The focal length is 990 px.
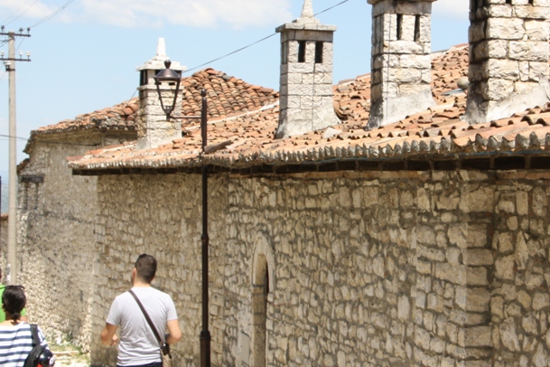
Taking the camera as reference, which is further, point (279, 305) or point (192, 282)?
point (192, 282)

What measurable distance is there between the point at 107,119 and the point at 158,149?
15.1 feet

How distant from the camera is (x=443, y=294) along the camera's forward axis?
23.1 ft

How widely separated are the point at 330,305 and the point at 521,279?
10.7 ft

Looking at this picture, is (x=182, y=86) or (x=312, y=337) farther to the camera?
(x=182, y=86)

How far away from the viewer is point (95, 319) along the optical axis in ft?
59.1

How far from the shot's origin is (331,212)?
30.3 ft

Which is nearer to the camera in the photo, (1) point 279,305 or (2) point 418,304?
(2) point 418,304

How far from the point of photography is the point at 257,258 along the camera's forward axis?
11361mm

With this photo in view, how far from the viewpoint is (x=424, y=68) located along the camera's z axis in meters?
10.3

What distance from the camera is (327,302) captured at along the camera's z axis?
9.36 metres

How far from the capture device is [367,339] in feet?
27.8

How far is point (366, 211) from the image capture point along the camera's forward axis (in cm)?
850

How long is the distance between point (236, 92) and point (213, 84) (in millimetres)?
524

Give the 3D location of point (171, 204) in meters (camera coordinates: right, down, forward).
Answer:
(-1.52, 0.31, 14.64)

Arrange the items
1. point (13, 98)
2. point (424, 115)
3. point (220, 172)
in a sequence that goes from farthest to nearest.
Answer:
point (13, 98) > point (220, 172) > point (424, 115)

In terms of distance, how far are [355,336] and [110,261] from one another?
9310 millimetres

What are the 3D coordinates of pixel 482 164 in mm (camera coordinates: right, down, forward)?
(1385, -123, 6511)

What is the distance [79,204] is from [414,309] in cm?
1470

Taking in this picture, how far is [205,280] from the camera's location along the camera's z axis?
1277 cm

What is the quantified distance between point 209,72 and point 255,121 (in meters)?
5.66

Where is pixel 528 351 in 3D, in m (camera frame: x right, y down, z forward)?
(1.60, 1.06, 6.18)

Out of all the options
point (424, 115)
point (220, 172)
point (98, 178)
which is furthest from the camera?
point (98, 178)
